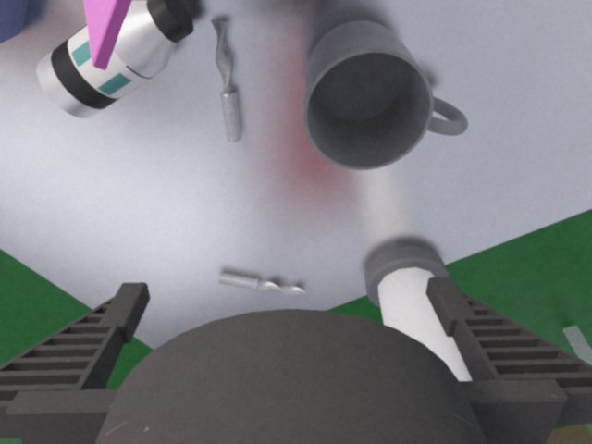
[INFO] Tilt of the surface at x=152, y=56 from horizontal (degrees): 43
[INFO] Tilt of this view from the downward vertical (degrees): 40
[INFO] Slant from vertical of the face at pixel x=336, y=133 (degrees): 2
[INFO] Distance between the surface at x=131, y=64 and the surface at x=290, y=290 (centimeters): 28.9
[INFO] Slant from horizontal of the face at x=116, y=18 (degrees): 25
